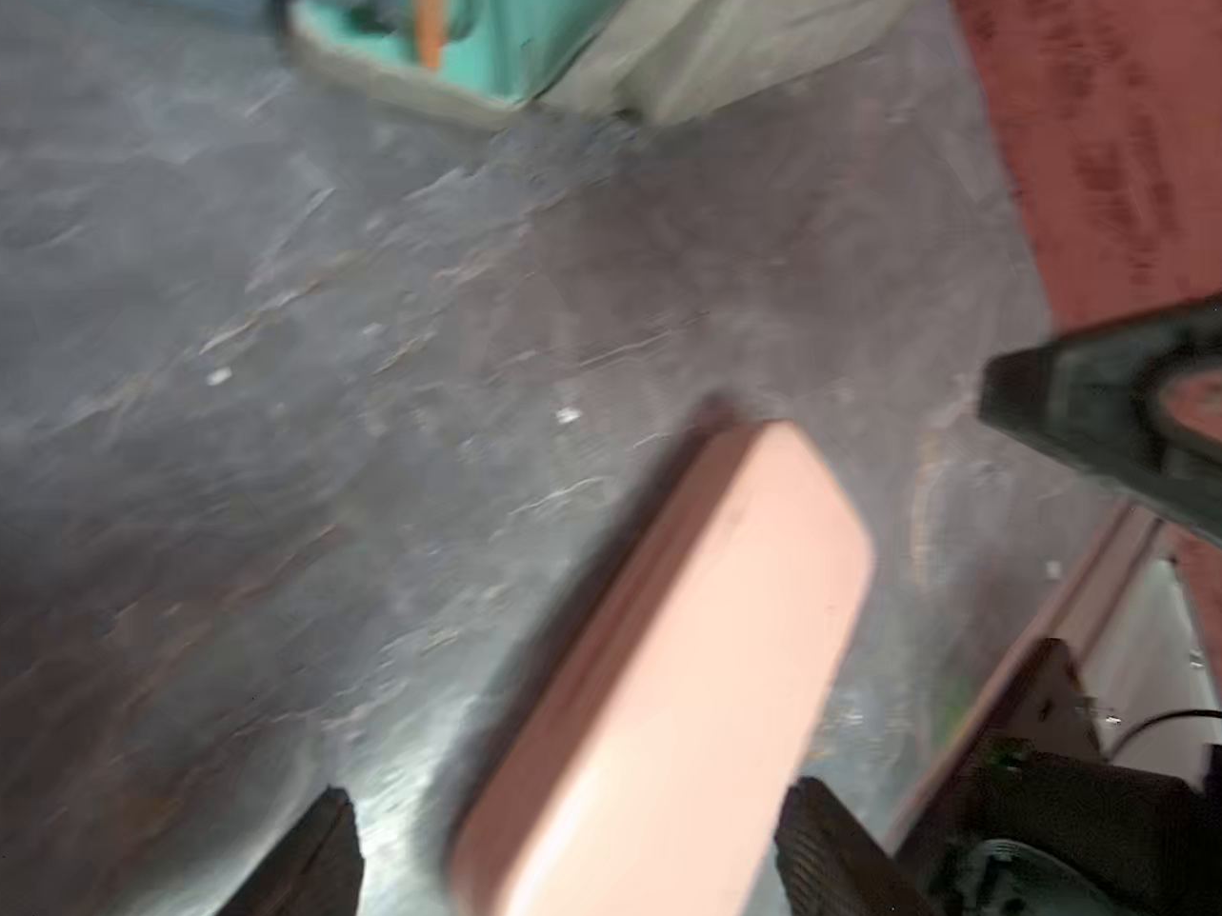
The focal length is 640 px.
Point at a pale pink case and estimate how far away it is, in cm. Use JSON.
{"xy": [614, 838], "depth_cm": 15.3}
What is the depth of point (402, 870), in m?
0.155
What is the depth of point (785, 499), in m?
0.204
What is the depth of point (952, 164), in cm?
37.8
